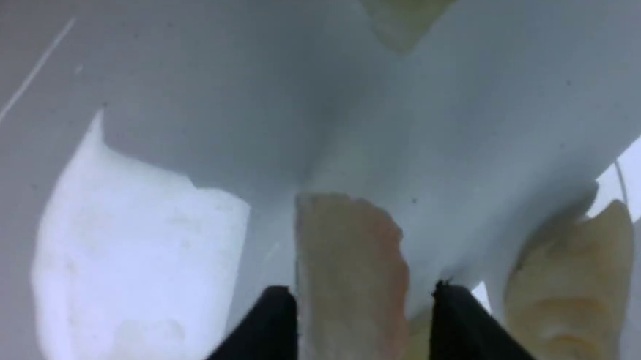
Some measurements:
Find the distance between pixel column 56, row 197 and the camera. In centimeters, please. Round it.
13 cm.
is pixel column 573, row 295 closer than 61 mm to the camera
No.
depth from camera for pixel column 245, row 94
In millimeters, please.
133 mm.
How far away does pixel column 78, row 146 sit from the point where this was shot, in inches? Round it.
5 in.
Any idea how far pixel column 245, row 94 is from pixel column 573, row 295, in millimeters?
86 mm.
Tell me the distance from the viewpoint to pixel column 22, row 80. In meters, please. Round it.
0.12 m.
